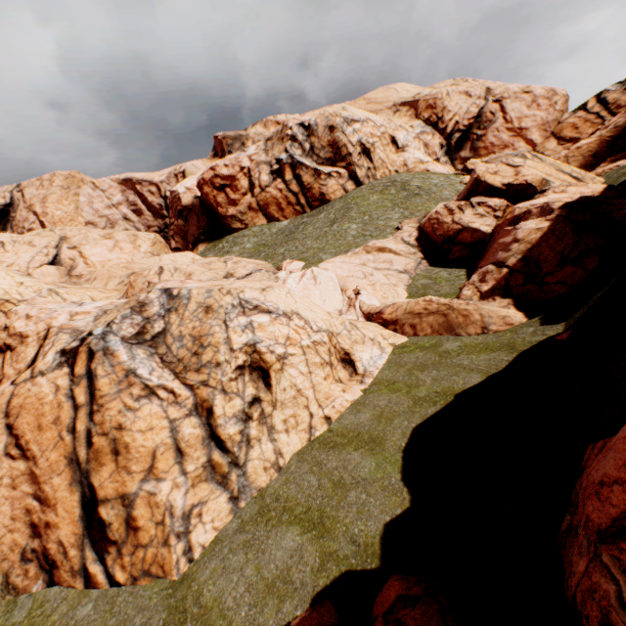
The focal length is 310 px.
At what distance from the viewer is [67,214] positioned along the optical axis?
2689 inches

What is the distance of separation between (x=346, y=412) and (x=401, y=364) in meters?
3.59

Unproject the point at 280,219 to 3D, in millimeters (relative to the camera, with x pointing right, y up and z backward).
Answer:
(-5261, 14996, -50250)

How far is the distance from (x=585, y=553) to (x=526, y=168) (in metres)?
27.4

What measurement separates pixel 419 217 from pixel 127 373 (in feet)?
98.8

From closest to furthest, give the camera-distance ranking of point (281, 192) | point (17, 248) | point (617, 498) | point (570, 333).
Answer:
1. point (617, 498)
2. point (570, 333)
3. point (17, 248)
4. point (281, 192)

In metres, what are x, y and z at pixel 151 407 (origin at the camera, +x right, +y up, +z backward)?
(-5.31, -3.10, -10.27)

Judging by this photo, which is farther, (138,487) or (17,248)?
(17,248)

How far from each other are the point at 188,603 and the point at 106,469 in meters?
4.58

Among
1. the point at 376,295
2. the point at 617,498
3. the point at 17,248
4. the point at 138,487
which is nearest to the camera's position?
the point at 617,498

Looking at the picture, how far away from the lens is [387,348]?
15.8 metres

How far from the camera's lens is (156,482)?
9688 mm

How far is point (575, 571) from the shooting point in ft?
16.7

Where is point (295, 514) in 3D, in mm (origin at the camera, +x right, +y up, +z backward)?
(-508, -5989, -9281)

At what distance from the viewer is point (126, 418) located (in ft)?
33.5

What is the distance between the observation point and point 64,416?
10.7 meters

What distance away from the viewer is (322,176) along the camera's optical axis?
47969 mm

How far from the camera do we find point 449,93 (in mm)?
57688

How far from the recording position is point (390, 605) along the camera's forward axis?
6145mm

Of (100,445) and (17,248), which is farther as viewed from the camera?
(17,248)

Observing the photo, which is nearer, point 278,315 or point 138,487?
point 138,487

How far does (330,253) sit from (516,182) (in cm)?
1569

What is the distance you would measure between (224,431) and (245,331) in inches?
141
